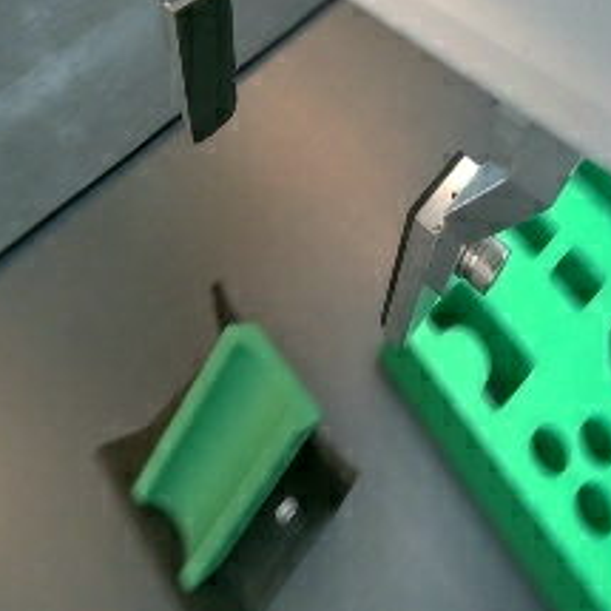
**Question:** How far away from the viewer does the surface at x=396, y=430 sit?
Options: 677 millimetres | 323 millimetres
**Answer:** 323 millimetres

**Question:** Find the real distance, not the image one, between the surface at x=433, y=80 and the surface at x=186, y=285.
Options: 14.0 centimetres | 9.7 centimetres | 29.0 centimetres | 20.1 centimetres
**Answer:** 29.0 centimetres

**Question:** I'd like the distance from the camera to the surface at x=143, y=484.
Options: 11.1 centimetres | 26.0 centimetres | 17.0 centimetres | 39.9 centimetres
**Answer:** 26.0 centimetres

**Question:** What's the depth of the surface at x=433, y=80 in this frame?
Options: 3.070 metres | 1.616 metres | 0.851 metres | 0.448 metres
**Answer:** 0.448 metres

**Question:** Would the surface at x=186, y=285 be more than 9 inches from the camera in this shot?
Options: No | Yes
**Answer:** Yes

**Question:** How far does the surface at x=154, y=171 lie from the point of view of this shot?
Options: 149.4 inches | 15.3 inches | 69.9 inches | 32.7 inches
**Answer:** 15.3 inches

